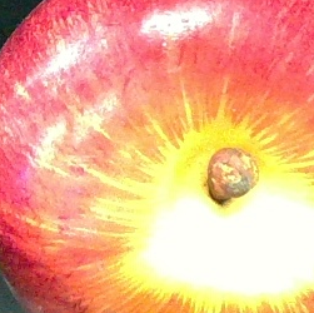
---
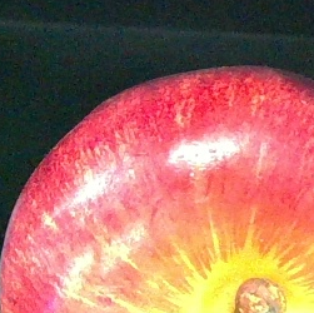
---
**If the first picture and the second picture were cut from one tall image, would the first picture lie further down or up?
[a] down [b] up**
a

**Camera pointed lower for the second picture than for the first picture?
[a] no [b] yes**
a

